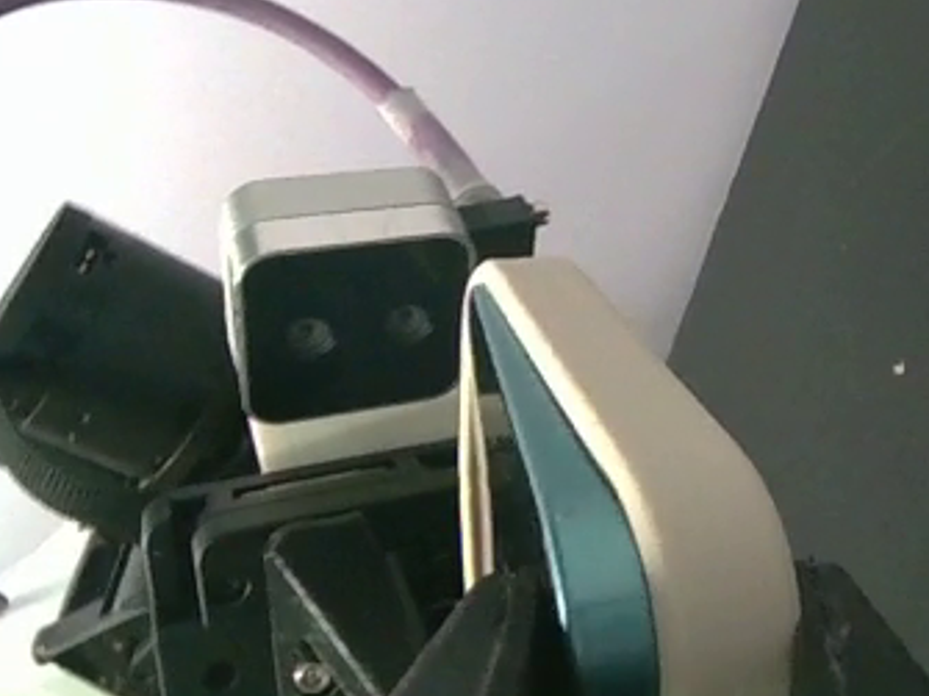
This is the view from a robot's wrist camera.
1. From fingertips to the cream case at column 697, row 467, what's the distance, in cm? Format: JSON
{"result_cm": 1.9}
